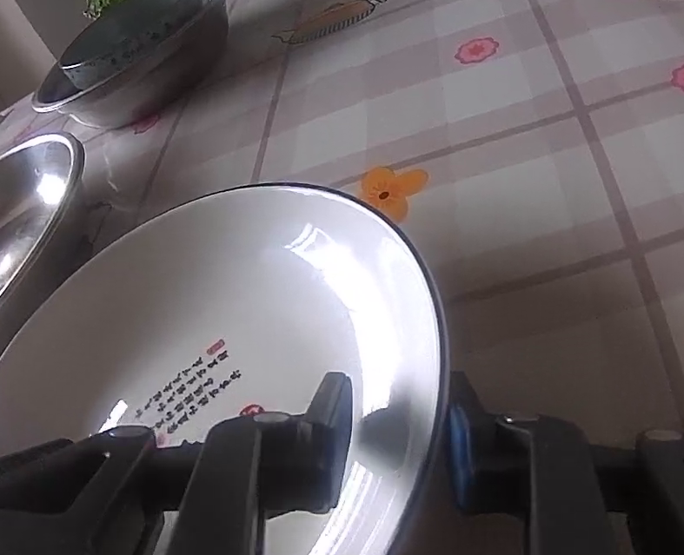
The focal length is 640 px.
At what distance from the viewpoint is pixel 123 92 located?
0.38 metres

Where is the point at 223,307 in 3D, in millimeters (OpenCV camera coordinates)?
(-37, 10, 202)

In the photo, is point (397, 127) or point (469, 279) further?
point (397, 127)

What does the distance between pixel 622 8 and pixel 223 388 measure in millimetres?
238

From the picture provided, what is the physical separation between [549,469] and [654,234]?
123 millimetres

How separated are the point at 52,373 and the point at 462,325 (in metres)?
0.14

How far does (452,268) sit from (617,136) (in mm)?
77

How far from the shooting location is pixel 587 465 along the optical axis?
0.262 ft

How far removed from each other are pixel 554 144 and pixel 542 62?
0.06m

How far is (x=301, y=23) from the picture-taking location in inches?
15.87

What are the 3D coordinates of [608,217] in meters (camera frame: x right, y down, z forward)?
(0.083, -0.018, 0.190)

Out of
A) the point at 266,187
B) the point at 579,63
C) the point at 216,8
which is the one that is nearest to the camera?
the point at 266,187

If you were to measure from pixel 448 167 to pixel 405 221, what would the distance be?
29 millimetres

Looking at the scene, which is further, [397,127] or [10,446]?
[397,127]

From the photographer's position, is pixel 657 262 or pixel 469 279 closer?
pixel 657 262

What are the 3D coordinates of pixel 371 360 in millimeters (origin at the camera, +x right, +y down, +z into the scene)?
(7, 21, 161)

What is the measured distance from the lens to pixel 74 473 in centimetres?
8.4

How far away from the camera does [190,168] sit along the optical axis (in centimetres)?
33.0

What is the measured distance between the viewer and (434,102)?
10.76 inches

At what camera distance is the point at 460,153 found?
24.2 cm

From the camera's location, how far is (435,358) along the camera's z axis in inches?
5.09

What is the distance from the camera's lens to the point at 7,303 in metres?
0.26

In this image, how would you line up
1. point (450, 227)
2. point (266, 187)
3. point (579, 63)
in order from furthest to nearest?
1. point (579, 63)
2. point (450, 227)
3. point (266, 187)
